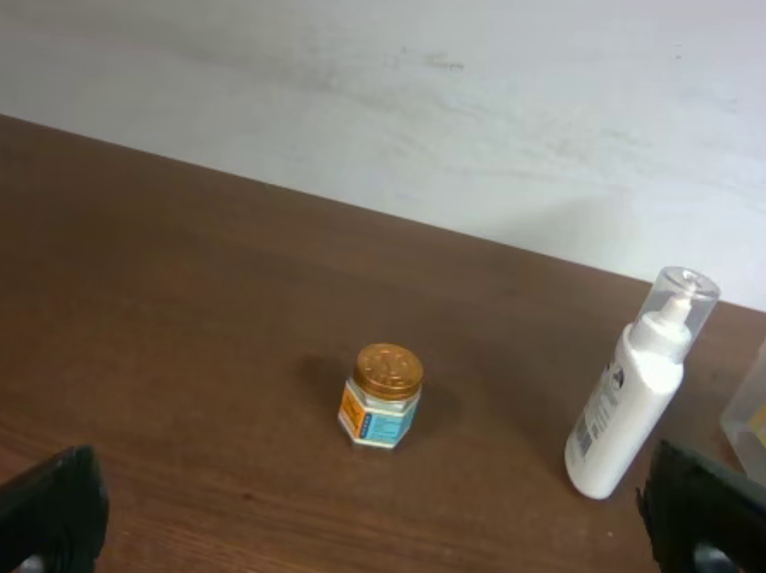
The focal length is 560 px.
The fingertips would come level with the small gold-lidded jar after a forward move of 17.2 centimeters.
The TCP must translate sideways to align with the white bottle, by 13.2 centimeters to the right.
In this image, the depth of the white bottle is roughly 28.1 centimeters.
